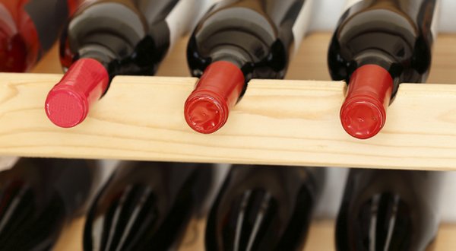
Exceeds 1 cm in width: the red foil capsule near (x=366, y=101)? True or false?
True
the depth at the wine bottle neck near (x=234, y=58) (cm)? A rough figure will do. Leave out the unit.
72
